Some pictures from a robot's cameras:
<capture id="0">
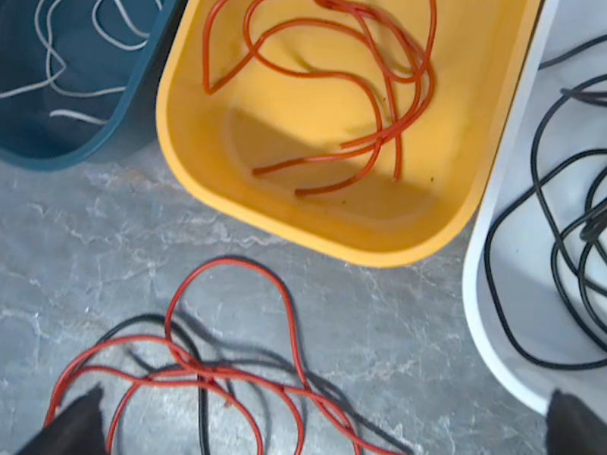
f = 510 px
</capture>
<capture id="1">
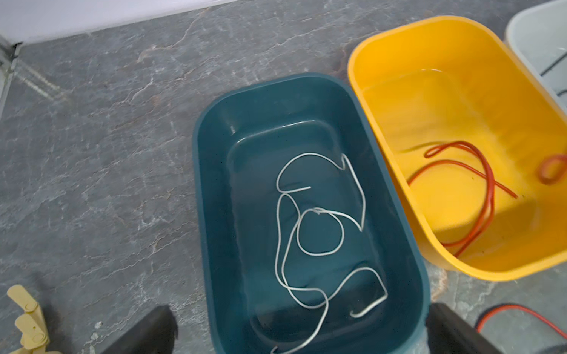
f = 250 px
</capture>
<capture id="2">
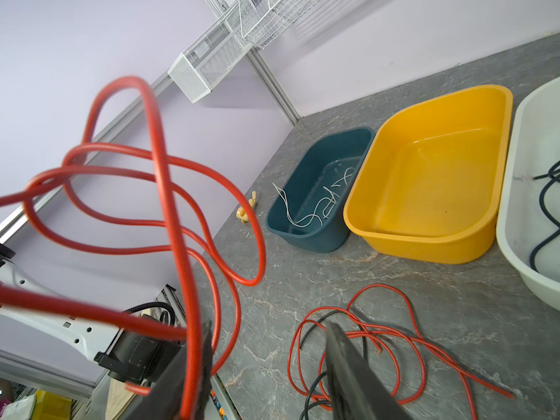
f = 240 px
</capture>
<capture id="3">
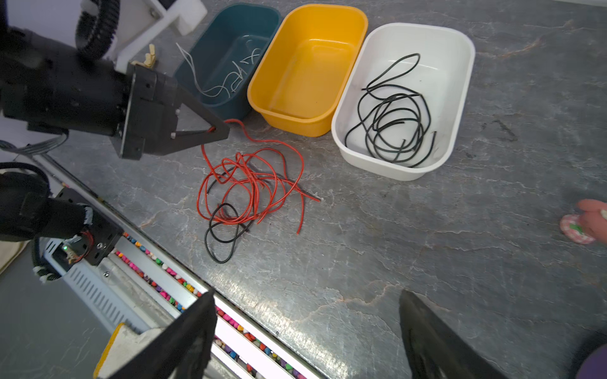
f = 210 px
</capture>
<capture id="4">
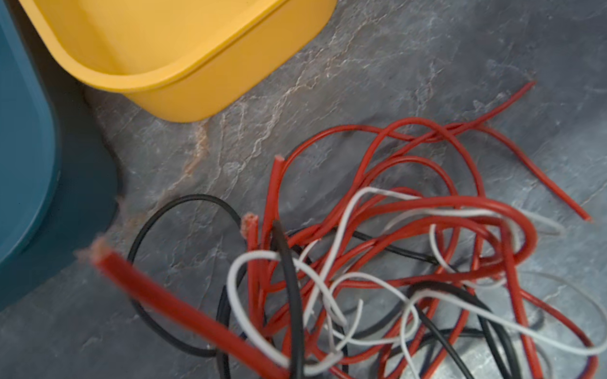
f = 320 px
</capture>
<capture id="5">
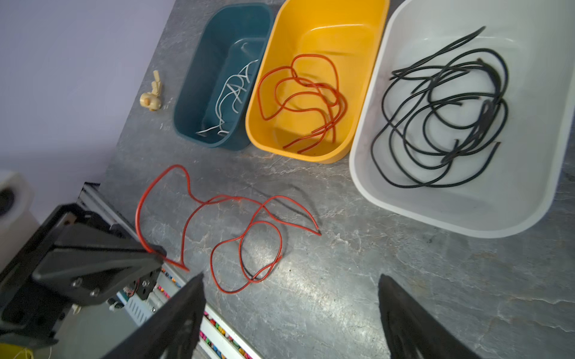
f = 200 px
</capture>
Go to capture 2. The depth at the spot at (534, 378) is 0.201 m.
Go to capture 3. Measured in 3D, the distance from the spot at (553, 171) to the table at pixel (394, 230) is 0.235 m.
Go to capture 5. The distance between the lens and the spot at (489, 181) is 0.224 m.
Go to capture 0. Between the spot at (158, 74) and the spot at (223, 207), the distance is 0.081 m.
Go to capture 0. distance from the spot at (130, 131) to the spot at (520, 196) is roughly 0.217 m
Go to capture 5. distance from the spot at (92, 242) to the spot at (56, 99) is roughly 0.556 m
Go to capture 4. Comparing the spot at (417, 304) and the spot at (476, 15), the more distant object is the spot at (476, 15).
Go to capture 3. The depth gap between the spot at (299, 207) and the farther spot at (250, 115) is 0.083 m.
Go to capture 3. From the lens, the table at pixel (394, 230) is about 0.314 m away.
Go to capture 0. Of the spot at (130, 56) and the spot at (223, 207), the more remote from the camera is the spot at (130, 56).
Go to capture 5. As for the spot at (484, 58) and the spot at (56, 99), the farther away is the spot at (56, 99).
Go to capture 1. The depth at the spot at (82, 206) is 0.310 m.
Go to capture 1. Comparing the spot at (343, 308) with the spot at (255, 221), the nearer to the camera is the spot at (343, 308).
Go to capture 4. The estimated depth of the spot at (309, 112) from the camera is 0.196 m.
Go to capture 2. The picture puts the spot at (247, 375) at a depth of 0.362 m.
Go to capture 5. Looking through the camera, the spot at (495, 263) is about 0.215 m away.
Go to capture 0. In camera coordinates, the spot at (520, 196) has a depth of 0.278 m.
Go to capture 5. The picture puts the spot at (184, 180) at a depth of 0.431 m.
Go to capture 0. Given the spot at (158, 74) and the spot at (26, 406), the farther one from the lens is the spot at (26, 406).
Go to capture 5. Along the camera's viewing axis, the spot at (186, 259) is 0.389 m out.
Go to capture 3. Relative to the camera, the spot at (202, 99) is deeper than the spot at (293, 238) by 0.135 m.
